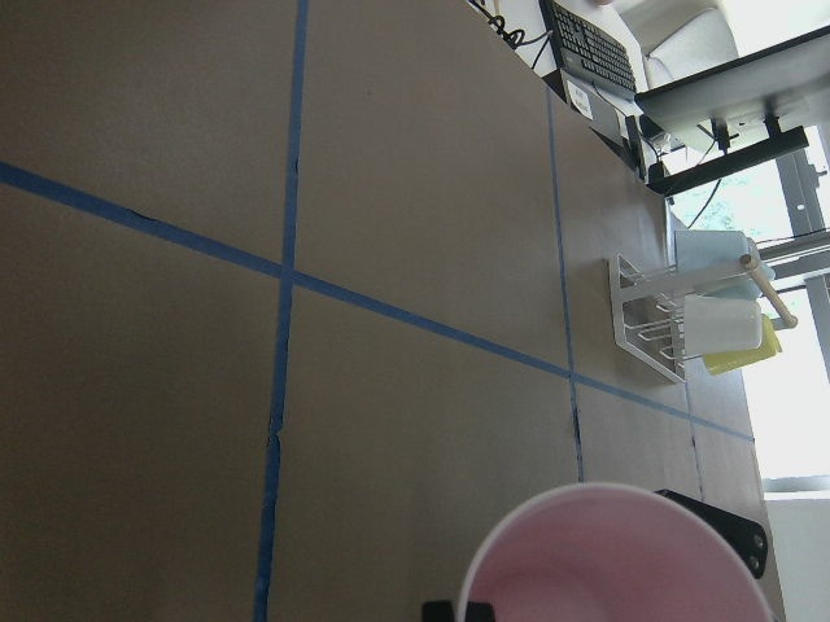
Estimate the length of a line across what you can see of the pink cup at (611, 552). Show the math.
Physical size ≈ 9.5 cm
Endpoints: (477, 552), (734, 552)
Size in pixels = 734 − 477 = 257 px
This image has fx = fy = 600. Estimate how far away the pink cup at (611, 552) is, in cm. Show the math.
Distance = focal length × physical size ÷ size in pixels = 600 × 9.5 ÷ 257 = 22.2 cm
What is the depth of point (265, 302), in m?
0.37
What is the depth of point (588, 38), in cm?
126.5
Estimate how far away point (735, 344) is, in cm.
73.9
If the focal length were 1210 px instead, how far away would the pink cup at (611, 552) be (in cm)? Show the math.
Distance = focal length × physical size ÷ size in pixels = 1210 × 9.5 ÷ 257 = 44.7 cm
